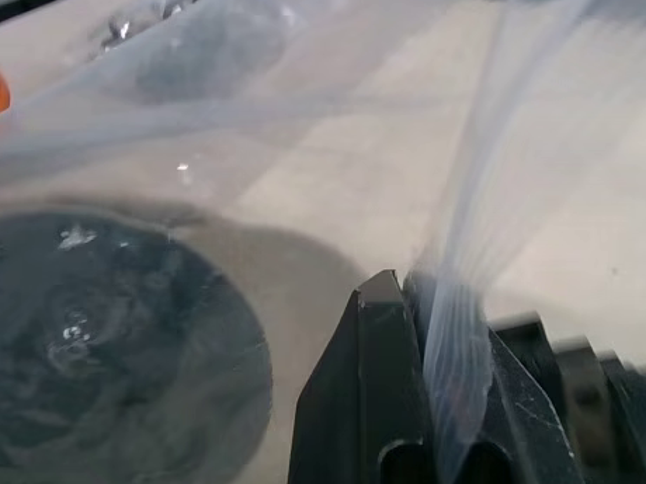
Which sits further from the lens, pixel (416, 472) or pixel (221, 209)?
pixel (221, 209)
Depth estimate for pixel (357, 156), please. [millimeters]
328 millimeters
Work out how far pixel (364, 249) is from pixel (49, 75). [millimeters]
324 millimeters
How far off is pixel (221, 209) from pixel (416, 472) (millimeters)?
236 millimeters
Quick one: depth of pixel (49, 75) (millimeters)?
452 millimeters
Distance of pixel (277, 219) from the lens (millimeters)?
282 millimeters
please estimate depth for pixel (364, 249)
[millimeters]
275 millimeters
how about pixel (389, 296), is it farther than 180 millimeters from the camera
no
